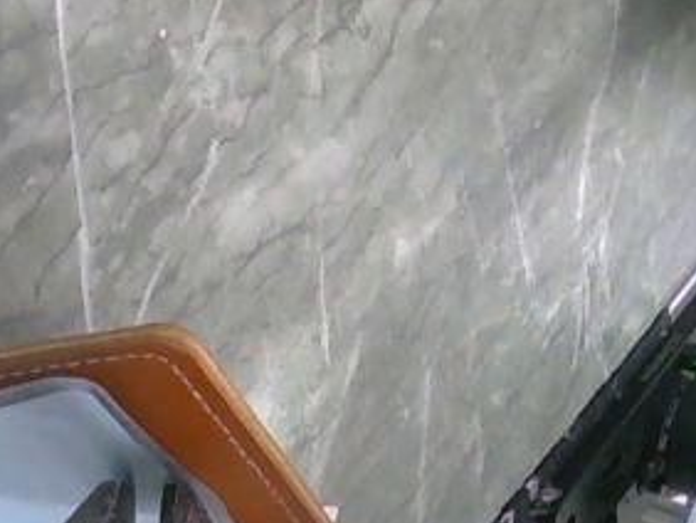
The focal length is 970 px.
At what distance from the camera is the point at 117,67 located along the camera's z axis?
0.20 metres

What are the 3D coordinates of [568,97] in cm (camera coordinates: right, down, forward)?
(7.1, -5.3, 34.5)

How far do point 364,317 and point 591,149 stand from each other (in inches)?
5.12

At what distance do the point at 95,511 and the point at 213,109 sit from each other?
0.12m

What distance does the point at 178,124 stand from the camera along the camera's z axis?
0.21 meters

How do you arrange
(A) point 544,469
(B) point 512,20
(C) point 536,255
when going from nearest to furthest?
(B) point 512,20 < (C) point 536,255 < (A) point 544,469

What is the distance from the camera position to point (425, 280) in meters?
0.30

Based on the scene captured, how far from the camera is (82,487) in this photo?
0.15 m

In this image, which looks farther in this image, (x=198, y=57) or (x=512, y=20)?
(x=512, y=20)

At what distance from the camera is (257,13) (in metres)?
0.23

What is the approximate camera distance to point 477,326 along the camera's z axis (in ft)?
1.08

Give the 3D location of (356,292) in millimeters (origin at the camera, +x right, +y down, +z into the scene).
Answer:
(2, 9, 273)

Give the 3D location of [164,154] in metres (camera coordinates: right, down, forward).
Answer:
(-0.040, -0.023, 0.211)

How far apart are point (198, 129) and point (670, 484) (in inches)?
12.29

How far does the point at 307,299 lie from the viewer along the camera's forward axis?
0.843ft

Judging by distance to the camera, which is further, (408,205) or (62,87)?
(408,205)

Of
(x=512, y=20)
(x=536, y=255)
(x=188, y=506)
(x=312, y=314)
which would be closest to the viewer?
(x=188, y=506)

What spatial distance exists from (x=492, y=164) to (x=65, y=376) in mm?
209

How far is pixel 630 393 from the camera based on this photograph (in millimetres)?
427

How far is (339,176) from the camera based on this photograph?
0.26 metres

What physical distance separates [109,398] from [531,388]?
256mm

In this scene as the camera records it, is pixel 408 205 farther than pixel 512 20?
No
